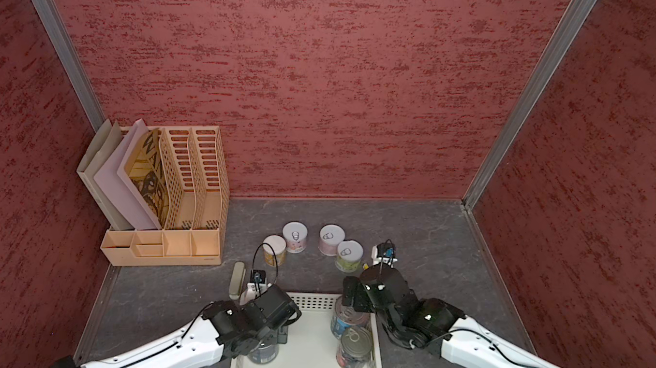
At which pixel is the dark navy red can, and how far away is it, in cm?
(356, 349), 79.2 cm
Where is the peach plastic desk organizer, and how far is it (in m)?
(162, 194), 1.078 m
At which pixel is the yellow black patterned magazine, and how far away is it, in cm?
(146, 168), 100.8 cm
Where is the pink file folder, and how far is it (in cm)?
(107, 175), 90.0 cm
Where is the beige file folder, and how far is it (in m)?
(110, 137), 0.960 m
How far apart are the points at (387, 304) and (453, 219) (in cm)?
74.3
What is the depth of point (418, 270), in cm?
106.2
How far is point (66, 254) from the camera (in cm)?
89.8
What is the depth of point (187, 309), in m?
0.967
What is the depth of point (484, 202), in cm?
119.4
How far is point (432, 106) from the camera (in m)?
0.993
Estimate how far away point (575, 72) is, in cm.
82.4
